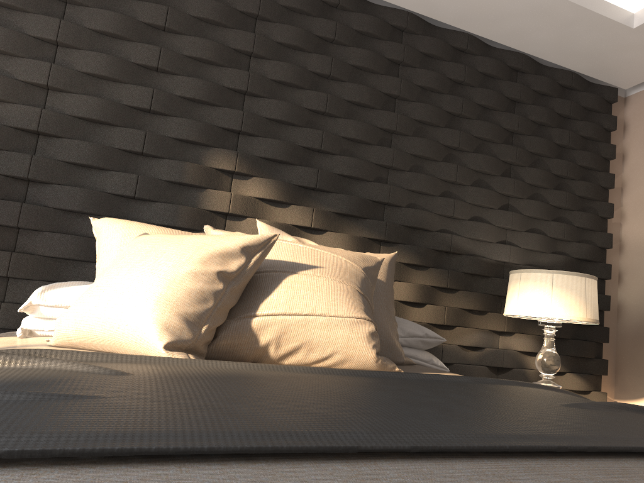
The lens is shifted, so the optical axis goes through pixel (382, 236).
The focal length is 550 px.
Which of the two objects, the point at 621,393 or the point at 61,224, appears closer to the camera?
the point at 61,224

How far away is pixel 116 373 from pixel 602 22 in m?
2.99

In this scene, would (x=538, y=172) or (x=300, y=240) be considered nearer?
(x=300, y=240)

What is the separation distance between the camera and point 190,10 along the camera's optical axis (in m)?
2.59

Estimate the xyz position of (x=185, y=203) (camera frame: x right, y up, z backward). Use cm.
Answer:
(-90, 15, -251)

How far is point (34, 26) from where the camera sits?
2305 mm

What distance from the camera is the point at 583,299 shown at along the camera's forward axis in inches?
103

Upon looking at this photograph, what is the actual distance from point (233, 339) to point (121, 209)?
1212 millimetres

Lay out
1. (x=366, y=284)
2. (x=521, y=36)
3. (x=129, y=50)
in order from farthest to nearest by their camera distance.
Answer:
(x=521, y=36) > (x=129, y=50) > (x=366, y=284)

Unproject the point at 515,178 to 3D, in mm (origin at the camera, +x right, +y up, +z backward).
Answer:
(796, 343, -3323)

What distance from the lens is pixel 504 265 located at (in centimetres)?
323

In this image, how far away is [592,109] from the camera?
3.63 meters

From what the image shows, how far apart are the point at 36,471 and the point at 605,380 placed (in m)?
3.53

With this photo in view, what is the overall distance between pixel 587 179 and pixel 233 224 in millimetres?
2268

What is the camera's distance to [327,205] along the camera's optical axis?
2785 mm

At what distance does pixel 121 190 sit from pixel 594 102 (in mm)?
2874

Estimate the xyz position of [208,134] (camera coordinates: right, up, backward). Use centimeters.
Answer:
(-80, 47, -255)

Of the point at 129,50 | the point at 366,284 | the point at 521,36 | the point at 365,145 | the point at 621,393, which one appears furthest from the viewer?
the point at 621,393

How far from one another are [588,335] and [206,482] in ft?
10.6

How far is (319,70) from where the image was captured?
9.26 ft

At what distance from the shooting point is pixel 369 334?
5.35 feet

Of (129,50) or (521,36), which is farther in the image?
(521,36)

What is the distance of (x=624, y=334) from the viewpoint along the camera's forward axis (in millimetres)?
3553
